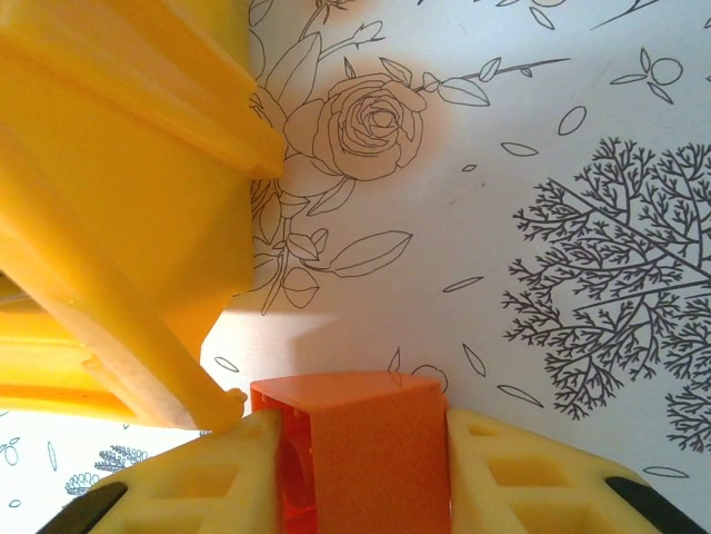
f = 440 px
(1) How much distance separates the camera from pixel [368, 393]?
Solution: Roughly 0.084 meters from the viewpoint.
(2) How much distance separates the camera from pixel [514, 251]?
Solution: Roughly 0.095 meters from the viewpoint.
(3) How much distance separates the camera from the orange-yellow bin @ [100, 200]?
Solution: Roughly 0.056 meters from the viewpoint.
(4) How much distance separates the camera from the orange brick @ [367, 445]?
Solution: Roughly 0.080 meters from the viewpoint.
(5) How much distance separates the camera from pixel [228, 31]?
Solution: Roughly 0.101 meters from the viewpoint.
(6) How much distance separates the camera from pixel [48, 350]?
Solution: Roughly 0.082 meters from the viewpoint.
